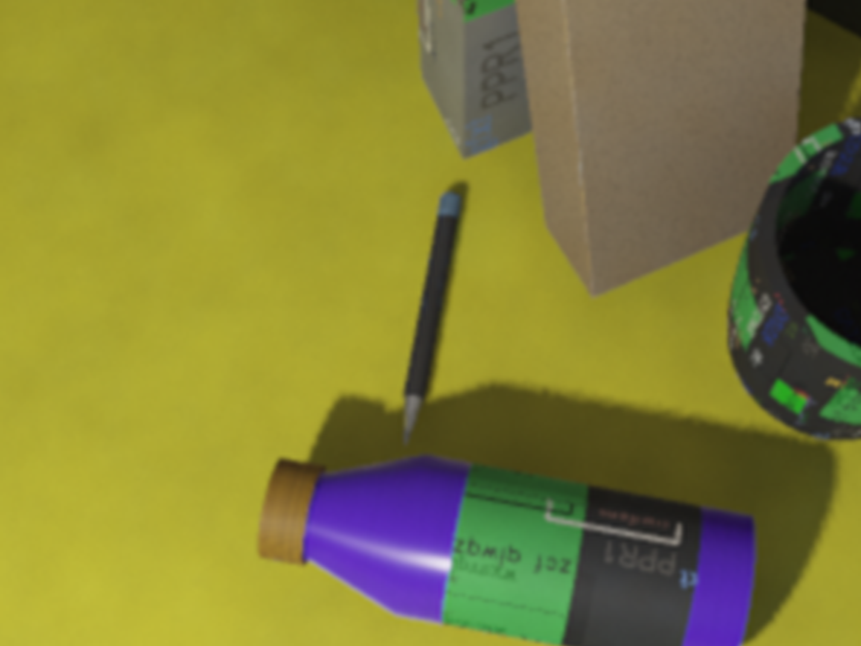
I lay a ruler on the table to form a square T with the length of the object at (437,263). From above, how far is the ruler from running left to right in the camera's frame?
Roughly 13 degrees

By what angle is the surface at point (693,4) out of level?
Roughly 71 degrees

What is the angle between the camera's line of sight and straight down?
Roughly 21 degrees

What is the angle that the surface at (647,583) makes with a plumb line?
Roughly 75 degrees

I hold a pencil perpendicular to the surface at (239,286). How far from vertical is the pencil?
Roughly 0 degrees

